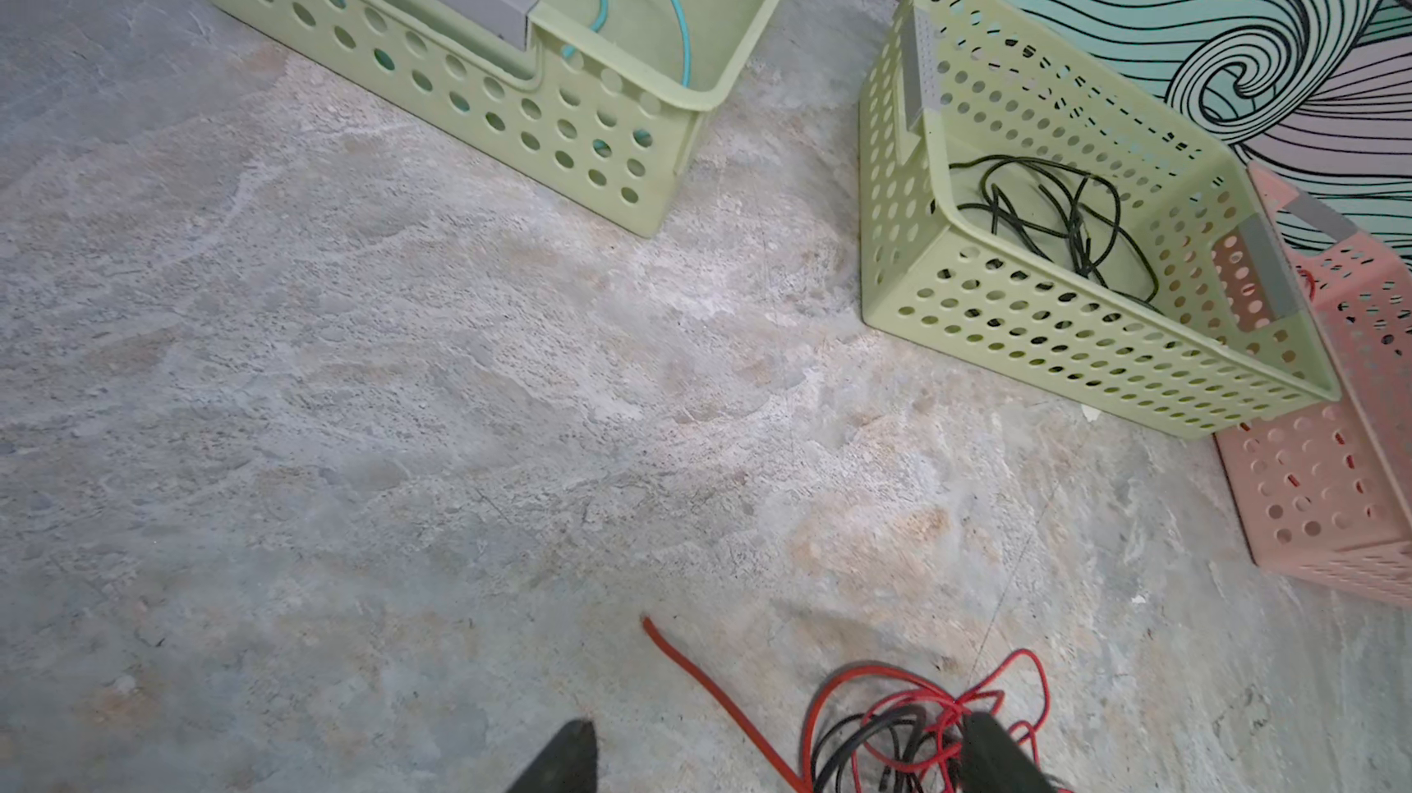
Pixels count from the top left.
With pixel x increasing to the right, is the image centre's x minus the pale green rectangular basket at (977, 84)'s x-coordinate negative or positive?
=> negative
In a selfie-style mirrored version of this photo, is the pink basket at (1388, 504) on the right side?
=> no
